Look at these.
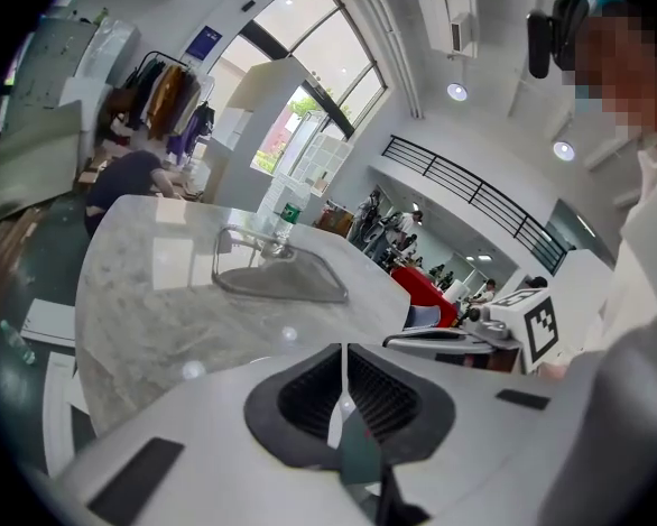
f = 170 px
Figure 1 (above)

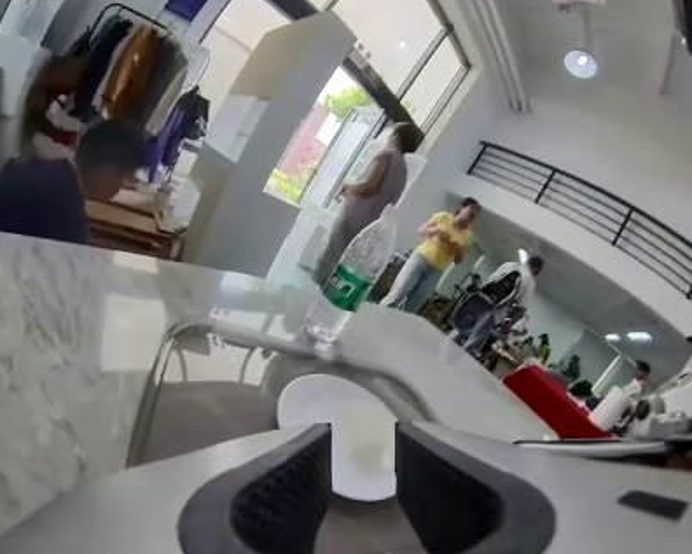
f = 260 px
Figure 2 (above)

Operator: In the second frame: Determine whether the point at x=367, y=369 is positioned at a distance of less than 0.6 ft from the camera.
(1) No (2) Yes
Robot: (1) No
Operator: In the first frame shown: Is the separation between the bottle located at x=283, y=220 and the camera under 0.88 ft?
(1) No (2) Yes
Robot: (1) No
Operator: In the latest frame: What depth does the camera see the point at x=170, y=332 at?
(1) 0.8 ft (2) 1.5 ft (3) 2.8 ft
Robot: (1) 0.8 ft
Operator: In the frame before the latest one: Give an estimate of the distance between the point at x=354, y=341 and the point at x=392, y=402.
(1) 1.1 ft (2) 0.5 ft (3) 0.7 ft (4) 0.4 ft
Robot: (1) 1.1 ft
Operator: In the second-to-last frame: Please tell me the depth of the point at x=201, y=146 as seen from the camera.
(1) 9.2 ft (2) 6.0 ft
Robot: (2) 6.0 ft
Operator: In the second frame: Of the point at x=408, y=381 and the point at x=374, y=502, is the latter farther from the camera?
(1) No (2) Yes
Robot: (1) No
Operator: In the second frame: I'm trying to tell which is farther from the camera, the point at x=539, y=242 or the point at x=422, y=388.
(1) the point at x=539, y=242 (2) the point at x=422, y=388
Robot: (1) the point at x=539, y=242
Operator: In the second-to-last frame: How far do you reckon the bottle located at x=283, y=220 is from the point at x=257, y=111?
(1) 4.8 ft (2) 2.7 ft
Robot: (1) 4.8 ft
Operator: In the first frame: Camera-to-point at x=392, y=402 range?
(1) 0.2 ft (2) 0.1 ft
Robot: (1) 0.2 ft
